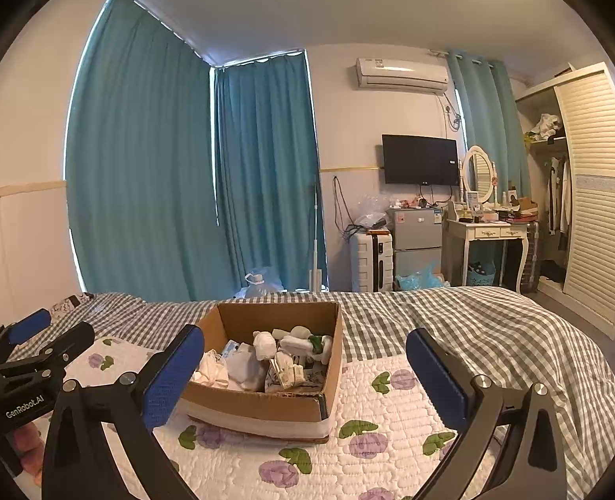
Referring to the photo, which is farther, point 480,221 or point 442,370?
point 480,221

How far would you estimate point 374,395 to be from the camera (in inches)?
11.77

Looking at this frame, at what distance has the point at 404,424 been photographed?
0.238 metres

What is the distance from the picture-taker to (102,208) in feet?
2.669

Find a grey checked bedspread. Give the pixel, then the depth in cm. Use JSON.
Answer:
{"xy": [484, 324], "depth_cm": 36.3}

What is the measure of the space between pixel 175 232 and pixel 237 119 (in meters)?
1.267

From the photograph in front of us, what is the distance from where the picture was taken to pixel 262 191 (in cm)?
209.7

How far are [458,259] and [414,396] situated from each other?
1.831 meters

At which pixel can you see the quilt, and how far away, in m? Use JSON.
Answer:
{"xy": [385, 426], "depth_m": 0.242}

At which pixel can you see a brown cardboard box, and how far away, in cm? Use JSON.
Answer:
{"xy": [263, 405], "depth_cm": 20.7}

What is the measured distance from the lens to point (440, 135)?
1771 mm

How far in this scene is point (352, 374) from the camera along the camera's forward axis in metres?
0.348

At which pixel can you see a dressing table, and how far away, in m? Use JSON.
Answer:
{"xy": [491, 237], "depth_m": 1.500}

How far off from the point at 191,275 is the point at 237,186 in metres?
0.945

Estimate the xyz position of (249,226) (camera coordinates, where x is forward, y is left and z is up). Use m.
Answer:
(2.171, 0.523, 0.215)

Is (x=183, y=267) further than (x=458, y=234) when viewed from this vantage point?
No

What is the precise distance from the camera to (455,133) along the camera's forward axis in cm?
174.9

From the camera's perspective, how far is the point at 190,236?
5.208 feet

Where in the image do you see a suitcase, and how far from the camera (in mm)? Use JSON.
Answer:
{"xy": [371, 261], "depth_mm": 1677}

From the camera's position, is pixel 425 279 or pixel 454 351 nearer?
pixel 454 351

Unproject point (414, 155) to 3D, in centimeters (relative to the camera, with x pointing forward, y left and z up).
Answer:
(180.1, -89.8, 80.0)

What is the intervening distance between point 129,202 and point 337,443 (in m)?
1.332
